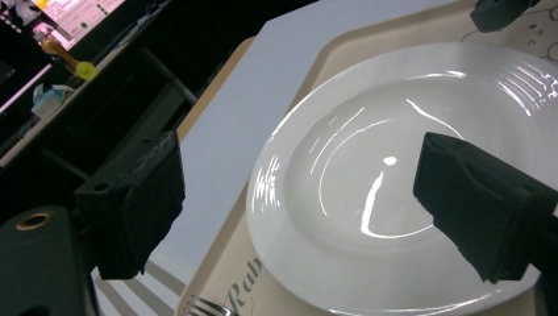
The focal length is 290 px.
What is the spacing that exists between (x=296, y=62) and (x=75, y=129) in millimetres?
1519

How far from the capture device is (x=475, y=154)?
0.267 ft

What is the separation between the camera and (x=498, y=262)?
7.0 centimetres

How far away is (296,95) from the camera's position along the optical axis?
338 mm

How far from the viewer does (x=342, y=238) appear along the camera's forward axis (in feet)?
0.67

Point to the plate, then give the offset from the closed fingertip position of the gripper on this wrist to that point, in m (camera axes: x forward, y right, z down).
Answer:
[395, 132], offset (0.127, 0.088, -0.023)

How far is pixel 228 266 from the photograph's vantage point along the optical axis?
0.25 metres

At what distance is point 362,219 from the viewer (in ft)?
0.68

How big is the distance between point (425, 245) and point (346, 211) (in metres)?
0.06

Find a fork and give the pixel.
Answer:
(207, 307)

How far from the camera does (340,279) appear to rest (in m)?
0.16

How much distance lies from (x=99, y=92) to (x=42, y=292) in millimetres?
1834

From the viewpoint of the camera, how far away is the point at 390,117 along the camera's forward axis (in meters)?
0.25

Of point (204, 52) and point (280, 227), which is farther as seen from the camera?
point (204, 52)

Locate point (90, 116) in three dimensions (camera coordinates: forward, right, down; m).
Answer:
(1.536, -1.022, -0.225)

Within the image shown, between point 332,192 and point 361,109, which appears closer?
point 332,192

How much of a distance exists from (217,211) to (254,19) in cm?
161.8

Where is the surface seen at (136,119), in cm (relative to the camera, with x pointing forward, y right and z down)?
(170.4, -85.5, -23.3)
